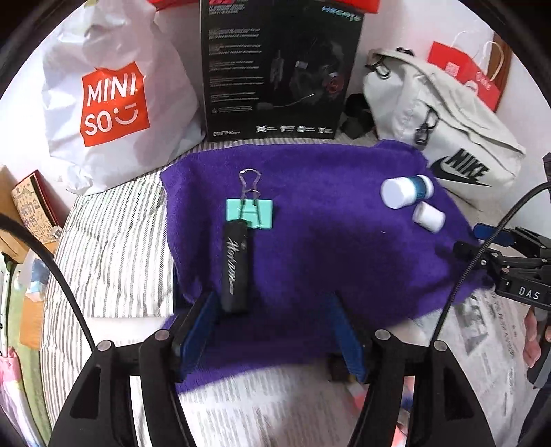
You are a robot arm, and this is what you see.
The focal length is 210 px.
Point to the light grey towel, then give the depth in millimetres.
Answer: I don't see a light grey towel.
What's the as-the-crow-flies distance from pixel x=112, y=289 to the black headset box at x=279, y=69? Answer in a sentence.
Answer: Measured point to point, pixel x=112, y=289 and the black headset box at x=279, y=69 are 322 mm apart.
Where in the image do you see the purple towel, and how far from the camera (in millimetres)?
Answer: x=310, y=248, 190 mm
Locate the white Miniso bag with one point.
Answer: x=114, y=103
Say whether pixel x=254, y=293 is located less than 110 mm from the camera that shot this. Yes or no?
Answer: No.
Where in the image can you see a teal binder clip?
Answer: x=250, y=213
